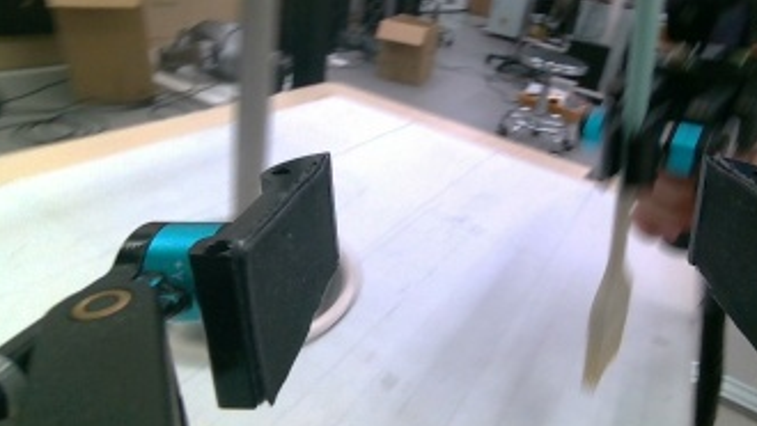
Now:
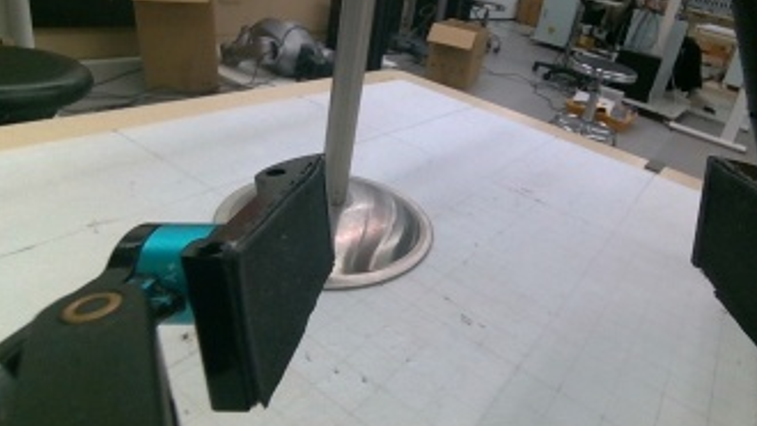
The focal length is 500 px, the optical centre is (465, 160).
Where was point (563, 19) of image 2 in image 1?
[514, 10]
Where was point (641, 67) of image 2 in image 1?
[590, 59]
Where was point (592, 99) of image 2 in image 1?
[545, 91]
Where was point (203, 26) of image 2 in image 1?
[133, 32]
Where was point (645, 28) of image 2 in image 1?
[594, 18]
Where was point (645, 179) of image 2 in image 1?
[585, 193]
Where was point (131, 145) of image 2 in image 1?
[19, 201]
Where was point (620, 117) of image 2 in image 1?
[573, 108]
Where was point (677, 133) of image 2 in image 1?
hidden
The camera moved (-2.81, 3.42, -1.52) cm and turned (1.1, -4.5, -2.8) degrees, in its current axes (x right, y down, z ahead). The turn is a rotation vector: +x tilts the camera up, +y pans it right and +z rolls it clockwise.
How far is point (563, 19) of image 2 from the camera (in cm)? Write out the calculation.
Match in image 1: (514, 10)
Lens distortion: small
Without the rotation = (514, 10) rotated by (-1.1, 4.5, 2.8) degrees = (561, 22)
Parallax in y = 22 − 19 = 3 px, too small to triangulate
Depth ≈ 422.5 cm
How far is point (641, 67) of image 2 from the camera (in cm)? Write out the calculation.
Match in image 1: (590, 59)
Lens distortion: small
Without the rotation = (590, 59) rotated by (-1.1, 4.5, 2.8) degrees = (637, 74)
Parallax in y = 74 − 67 = 7 px, too small to triangulate
Depth ≈ 333.1 cm
